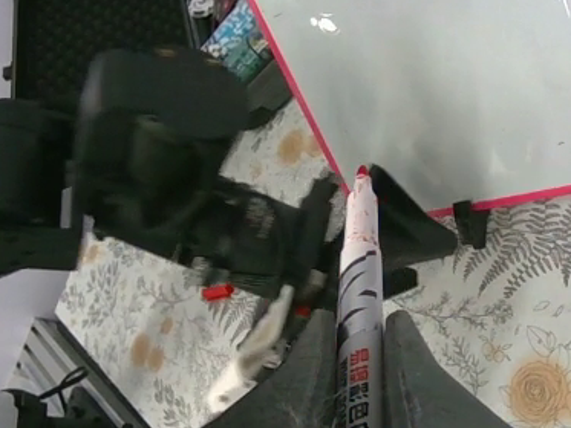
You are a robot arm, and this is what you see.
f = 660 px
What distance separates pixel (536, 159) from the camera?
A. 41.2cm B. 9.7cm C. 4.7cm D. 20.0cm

A

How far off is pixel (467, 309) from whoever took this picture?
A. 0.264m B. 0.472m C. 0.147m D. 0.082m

B

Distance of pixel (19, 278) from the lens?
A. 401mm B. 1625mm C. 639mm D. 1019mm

D

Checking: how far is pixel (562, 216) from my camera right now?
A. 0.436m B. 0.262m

A

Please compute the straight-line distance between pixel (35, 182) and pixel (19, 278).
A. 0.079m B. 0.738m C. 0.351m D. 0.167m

B

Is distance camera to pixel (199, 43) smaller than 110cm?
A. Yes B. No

A

